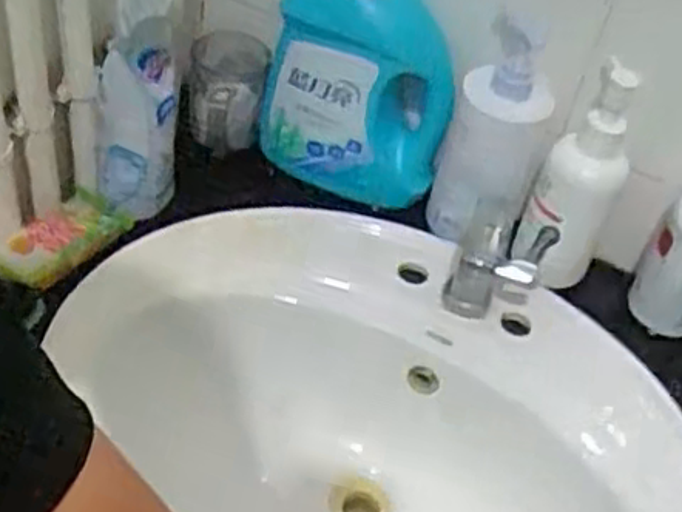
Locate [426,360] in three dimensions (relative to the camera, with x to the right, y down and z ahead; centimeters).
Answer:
(7.4, 9.0, 82.4)

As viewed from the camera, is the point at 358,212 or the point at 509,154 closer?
the point at 509,154

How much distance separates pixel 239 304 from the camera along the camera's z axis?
0.837 metres

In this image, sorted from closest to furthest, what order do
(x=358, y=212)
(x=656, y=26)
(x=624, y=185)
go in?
(x=656, y=26)
(x=624, y=185)
(x=358, y=212)

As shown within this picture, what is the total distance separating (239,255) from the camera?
33.46 inches

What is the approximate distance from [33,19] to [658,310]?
2.001 feet

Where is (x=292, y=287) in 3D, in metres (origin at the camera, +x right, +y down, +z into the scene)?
(-0.043, 0.028, 0.846)

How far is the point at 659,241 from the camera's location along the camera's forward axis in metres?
0.803

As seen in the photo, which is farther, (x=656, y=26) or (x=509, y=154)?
(x=509, y=154)

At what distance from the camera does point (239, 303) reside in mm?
836

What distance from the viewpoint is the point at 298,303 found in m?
0.838

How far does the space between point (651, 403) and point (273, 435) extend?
1.080 feet

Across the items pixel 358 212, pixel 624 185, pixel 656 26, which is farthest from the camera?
pixel 358 212

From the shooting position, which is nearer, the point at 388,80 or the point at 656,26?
the point at 656,26

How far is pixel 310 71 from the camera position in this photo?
0.876 m

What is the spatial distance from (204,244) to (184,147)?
190 mm

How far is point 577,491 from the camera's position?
80.2 centimetres

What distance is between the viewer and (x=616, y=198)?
0.824 meters

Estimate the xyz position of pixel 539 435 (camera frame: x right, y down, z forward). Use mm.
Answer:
(167, 151, 806)

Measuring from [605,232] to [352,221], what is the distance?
0.757ft

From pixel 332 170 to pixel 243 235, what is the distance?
0.125 metres

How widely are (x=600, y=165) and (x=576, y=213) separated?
0.058 metres

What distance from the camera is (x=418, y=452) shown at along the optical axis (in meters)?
0.843
